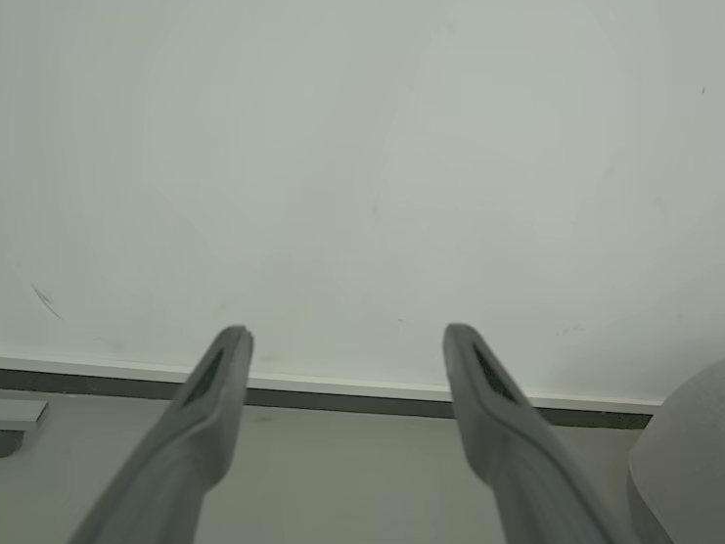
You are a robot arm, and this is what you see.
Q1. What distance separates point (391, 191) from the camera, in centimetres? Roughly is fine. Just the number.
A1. 67

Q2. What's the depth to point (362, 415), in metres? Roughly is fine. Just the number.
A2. 0.83

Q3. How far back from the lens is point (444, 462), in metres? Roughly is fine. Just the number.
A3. 0.77

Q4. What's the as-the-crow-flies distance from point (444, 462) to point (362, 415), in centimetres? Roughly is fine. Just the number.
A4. 16

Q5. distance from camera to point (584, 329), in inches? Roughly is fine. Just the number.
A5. 32

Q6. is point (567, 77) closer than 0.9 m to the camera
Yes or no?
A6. Yes

